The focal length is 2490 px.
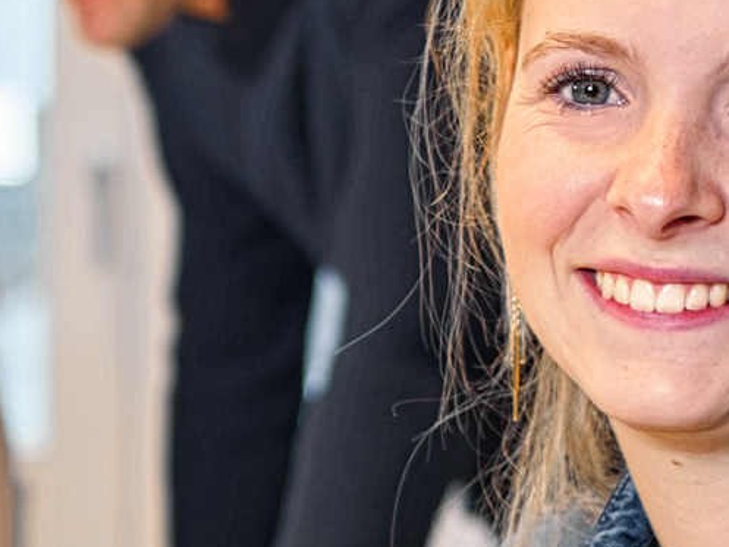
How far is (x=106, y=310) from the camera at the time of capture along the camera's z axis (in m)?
2.99

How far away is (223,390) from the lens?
2.12 meters

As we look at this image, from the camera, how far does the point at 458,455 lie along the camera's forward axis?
4.94ft

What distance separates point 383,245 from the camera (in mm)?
1495

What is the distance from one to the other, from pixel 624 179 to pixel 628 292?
0.13 feet

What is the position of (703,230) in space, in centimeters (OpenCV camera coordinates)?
(10, -1, 81)

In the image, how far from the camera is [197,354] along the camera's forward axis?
2146 mm

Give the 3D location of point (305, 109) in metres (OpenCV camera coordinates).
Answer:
(-0.04, -0.12, 1.77)

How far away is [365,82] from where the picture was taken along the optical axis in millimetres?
1541

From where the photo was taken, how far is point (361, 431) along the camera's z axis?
142cm

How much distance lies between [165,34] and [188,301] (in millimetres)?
278

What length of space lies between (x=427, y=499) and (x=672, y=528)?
0.56 m

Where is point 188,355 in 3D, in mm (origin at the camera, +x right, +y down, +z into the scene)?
(-152, 71, 2153)

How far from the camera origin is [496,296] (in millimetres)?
1352

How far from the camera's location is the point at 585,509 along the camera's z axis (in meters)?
0.99
